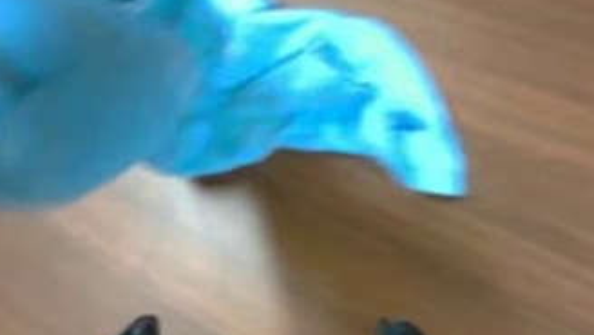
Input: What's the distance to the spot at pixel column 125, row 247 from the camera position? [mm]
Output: 480 mm
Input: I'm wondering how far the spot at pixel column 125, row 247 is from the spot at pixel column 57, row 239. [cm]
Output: 7.4 cm
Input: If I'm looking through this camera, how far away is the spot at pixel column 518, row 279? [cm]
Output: 36.9 cm
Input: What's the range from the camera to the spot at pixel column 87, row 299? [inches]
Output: 18.9 in
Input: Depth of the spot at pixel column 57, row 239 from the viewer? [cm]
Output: 50.7 cm
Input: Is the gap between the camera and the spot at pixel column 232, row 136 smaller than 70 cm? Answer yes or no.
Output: yes
